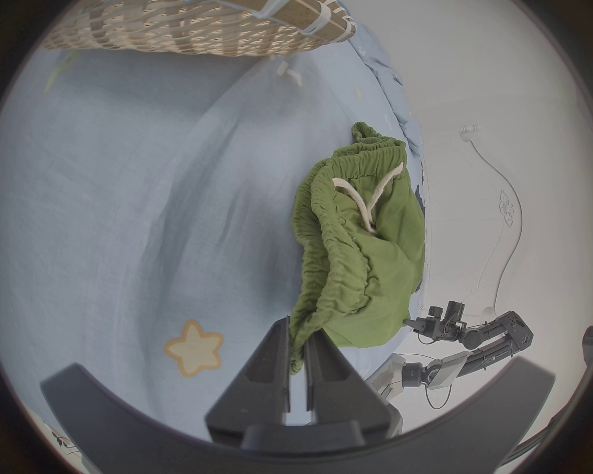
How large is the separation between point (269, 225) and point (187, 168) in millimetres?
62

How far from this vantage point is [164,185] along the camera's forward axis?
0.065m

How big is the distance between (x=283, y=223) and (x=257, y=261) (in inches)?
1.36

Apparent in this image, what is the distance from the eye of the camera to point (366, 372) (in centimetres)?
24.2

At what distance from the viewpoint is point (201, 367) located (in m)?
0.072

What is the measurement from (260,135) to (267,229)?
0.069 m

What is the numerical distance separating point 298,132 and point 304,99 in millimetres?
48

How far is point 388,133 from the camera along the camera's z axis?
35.7 cm

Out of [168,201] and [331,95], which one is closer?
[168,201]

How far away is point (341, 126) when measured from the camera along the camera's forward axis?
18.0cm

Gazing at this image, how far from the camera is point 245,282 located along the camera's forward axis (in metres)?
0.097

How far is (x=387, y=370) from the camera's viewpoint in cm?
33.9

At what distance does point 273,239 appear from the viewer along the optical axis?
112 millimetres

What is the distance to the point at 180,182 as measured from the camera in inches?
2.79

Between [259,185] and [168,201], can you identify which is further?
[259,185]

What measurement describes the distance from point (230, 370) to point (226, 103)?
0.594 feet

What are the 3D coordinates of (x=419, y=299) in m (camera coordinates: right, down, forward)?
(0.674, 0.340, 0.710)

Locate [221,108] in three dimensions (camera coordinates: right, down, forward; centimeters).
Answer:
(-4.9, -8.4, 8.1)

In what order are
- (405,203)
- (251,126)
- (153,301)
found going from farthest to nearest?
1. (405,203)
2. (251,126)
3. (153,301)

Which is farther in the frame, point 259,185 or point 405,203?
point 405,203

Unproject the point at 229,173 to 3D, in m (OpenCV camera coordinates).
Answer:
(-0.041, -0.039, 0.090)

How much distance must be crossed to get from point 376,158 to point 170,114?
0.535 ft

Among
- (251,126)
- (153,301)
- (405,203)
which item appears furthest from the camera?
(405,203)
